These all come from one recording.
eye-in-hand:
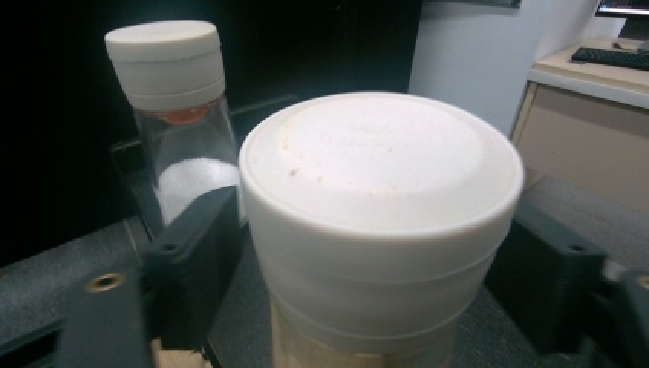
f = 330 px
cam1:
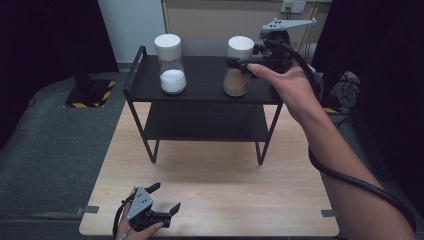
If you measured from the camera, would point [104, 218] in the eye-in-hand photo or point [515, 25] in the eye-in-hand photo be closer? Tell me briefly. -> Point [515, 25] in the eye-in-hand photo, I think.
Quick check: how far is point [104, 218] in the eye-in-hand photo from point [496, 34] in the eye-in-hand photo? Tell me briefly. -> About 1.86 metres apart.
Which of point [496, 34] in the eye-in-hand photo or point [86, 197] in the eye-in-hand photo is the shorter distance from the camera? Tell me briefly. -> Going with point [496, 34] in the eye-in-hand photo.
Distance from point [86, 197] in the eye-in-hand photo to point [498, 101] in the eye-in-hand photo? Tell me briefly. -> Looks like 1.80 metres.
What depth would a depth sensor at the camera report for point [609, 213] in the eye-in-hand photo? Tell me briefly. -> 1.51 metres or so.
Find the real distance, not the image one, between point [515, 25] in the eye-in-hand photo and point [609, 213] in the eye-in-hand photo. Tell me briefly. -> Around 0.99 metres.
